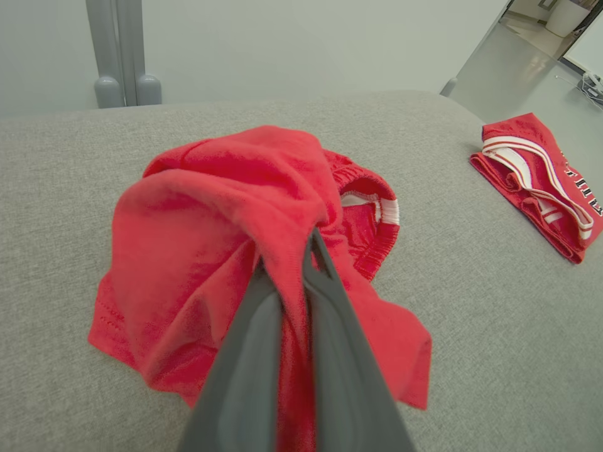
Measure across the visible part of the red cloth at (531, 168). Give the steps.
Real span ≈ 18.5 cm
Edge pixels: (488, 125), (598, 235)
Apparent span = √((598 − 488)² + (235 − 125)²) = 156 px
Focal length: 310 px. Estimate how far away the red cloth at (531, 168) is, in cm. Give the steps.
Distance = focal length × real span ÷ apparent span = 310 × 18.5 ÷ 156 = 36.8 cm
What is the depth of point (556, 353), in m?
0.24
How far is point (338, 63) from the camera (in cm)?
72.7
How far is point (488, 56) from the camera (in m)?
2.36
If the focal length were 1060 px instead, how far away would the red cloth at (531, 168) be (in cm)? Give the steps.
Distance = focal length × real span ÷ apparent span = 1060 × 18.5 ÷ 156 = 125.7 cm
